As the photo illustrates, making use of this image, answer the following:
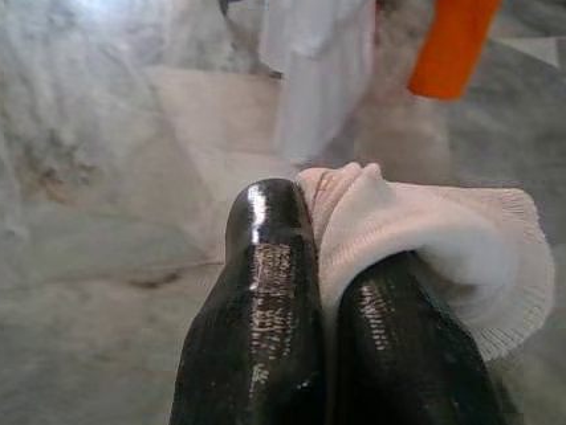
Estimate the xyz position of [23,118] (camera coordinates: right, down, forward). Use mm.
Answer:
(-498, -180, 1007)

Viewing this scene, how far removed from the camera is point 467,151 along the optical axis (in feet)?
3.23

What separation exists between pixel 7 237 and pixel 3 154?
17.8cm

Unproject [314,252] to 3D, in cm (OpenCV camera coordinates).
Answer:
(0.4, 0.5, 7.1)

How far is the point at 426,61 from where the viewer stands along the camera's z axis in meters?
0.88

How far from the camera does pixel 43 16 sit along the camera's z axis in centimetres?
117.3

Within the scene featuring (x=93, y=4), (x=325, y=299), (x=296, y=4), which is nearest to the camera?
(x=325, y=299)

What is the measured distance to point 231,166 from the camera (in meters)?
0.96

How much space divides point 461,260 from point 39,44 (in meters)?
1.24

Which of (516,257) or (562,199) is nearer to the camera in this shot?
(516,257)

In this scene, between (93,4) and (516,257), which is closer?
(516,257)

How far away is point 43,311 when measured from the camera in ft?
2.71

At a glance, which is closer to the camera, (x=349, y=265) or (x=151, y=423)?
(x=349, y=265)

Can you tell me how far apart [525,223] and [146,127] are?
0.97m

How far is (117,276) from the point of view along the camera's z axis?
0.85 m

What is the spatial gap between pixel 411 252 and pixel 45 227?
91.8 cm

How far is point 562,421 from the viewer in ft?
2.60

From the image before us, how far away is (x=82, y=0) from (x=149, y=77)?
0.32 meters

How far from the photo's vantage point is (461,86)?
35.46 inches

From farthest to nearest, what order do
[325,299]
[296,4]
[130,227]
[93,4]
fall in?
1. [93,4]
2. [130,227]
3. [296,4]
4. [325,299]

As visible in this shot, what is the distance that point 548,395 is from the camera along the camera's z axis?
81.1 cm

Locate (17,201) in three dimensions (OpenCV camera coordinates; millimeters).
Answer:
(-456, -18, 912)

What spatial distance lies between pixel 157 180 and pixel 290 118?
261 mm
